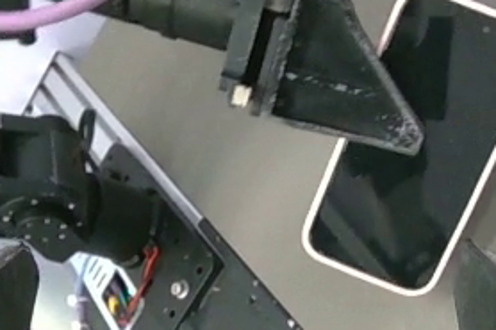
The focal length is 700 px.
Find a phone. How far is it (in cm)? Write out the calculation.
Location: (388, 220)
Edges: (365, 279), (481, 4)
Apparent size = sqrt((481 - 365)^2 + (279 - 4)^2) = 298 px
Actual size ≈ 15.2 cm
Depth = focal length * actual size / apparent size = 700 * 15.2 / 298 = 35.7 cm
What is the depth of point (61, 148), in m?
0.493
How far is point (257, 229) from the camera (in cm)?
49.8
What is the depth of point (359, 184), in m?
0.374
